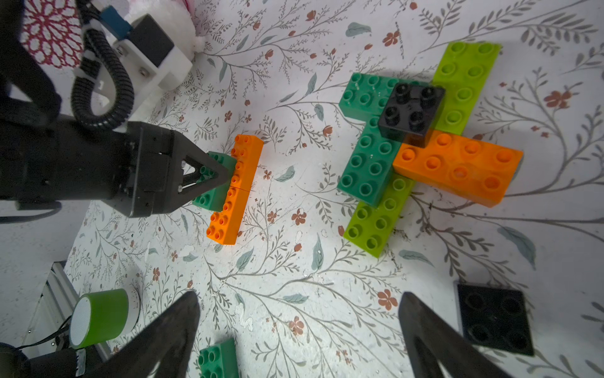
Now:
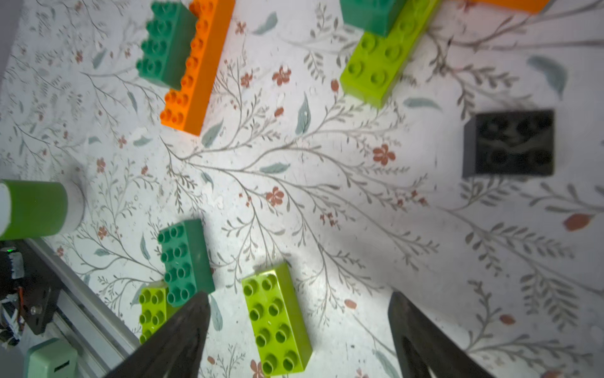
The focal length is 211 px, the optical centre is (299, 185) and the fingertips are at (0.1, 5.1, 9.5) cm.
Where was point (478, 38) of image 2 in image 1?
[453, 206]
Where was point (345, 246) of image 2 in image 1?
out of view
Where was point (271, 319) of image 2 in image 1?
out of view
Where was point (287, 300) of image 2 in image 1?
out of view
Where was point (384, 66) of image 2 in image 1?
[377, 232]
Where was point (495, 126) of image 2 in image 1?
[471, 305]
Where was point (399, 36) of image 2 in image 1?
[386, 211]
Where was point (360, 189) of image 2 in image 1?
[369, 330]
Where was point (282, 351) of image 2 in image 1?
out of view
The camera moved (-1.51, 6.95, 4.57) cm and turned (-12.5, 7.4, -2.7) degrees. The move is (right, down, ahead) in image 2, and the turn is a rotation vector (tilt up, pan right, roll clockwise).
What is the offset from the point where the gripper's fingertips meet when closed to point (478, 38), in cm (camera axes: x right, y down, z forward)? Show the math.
Match in image 1: (453, 206)
Lens distortion: small, but non-square pixels can throw off triangulation
Estimated depth ≈ 13.4 cm
Right of the camera ≈ 11.4 cm
Down from the camera ≈ -8.7 cm
Offset = (right, down, depth) - fingertips = (11.4, -8.7, 13.4) - (0.1, 5.1, 9.5) = (11.3, -13.8, 3.9) cm
Between the fingers? no
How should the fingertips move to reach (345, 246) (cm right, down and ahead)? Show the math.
Match in image 1: out of view, so can't triangulate
Estimated depth ≈ 15.4 cm
Right of the camera ≈ 3.4 cm
Down from the camera ≈ 4.2 cm
Offset = (right, down, depth) - fingertips = (3.4, 4.2, 15.4) - (0.1, 5.1, 9.5) = (3.3, -0.9, 5.9) cm
Between the fingers? no
